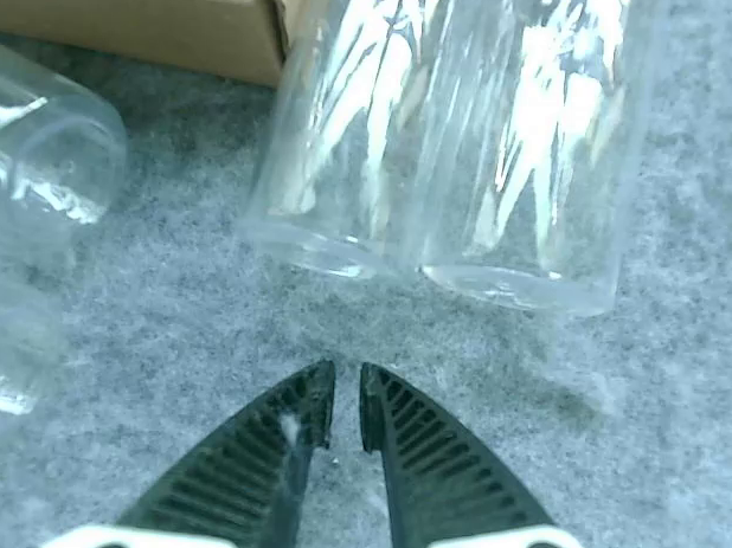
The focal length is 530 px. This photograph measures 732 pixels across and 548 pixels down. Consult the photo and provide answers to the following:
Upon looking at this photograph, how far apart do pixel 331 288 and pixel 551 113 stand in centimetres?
7.7

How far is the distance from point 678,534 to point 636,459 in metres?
0.020

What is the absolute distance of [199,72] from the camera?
0.499 feet

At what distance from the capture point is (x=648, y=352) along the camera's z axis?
5.29 inches

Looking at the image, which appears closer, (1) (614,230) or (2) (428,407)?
(2) (428,407)

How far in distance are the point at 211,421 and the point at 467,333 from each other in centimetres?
6.9

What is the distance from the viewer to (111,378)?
0.139m

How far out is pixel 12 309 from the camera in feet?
0.469

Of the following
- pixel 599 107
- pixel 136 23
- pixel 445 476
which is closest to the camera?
pixel 445 476

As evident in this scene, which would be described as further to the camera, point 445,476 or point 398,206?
point 398,206

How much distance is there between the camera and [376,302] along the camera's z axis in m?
0.140

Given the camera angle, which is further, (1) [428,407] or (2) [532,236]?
(2) [532,236]

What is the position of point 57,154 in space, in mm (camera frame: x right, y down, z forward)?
(-67, -26, 119)

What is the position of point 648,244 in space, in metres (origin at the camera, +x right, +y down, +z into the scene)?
(0.074, -0.008, 0.139)

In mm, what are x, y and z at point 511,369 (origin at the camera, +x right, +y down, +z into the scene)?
(37, 25, 135)

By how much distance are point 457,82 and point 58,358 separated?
0.424 feet

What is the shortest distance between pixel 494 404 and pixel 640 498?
41 millimetres

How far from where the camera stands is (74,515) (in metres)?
0.134

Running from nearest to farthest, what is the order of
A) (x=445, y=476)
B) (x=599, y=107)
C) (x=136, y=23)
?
(x=445, y=476) < (x=136, y=23) < (x=599, y=107)

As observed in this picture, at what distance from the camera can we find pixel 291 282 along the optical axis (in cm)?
14.1

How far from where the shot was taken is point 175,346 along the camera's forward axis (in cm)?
14.0

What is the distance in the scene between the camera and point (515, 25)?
0.151 meters

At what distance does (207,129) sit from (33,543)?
11.5 cm
